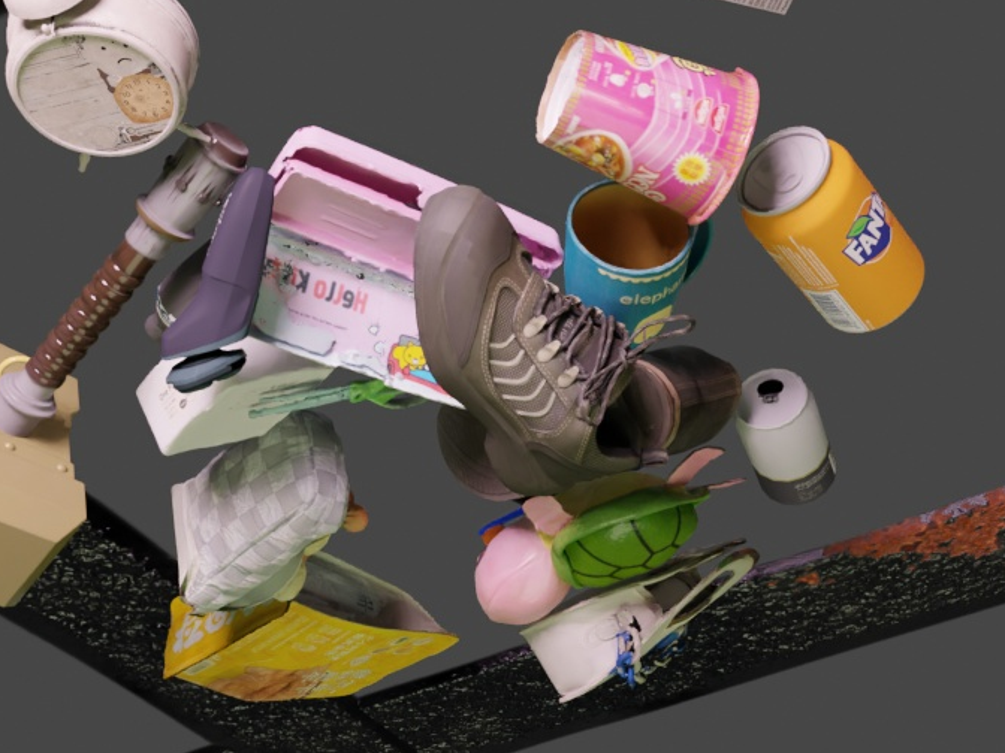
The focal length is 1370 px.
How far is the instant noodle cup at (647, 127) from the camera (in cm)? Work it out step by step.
Opposite edges: (547, 75), (746, 157)
Physical size parallel to the image plane ≈ 12.8 cm
Size in pixels = √((746 − 547)² + (157 − 75)²) = 215 px
Depth = focal length × physical size ÷ size in pixels = 1370 × 12.8 ÷ 215 = 81.6 cm
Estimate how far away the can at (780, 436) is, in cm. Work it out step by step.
Opposite edges: (762, 370), (806, 503)
Physical size parallel to the image plane ≈ 11.1 cm
Size in pixels = √((806 − 762)² + (503 − 370)²) = 140 px
Depth = focal length × physical size ÷ size in pixels = 1370 × 11.1 ÷ 140 = 108.6 cm
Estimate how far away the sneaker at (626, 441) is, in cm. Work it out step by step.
Opposite edges: (445, 464), (741, 382)
Physical size parallel to the image plane ≈ 23.1 cm
Size in pixels = √((741 − 445)² + (464 − 382)²) = 307 px
Depth = focal length × physical size ÷ size in pixels = 1370 × 23.1 ÷ 307 = 103.1 cm
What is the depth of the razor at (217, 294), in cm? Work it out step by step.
Opposite edges: (248, 168), (197, 391)
Physical size parallel to the image plane ≈ 13.8 cm
Size in pixels = √((248 − 197)² + (391 − 168)²) = 229 px
Depth = focal length × physical size ÷ size in pixels = 1370 × 13.8 ÷ 229 = 82.6 cm
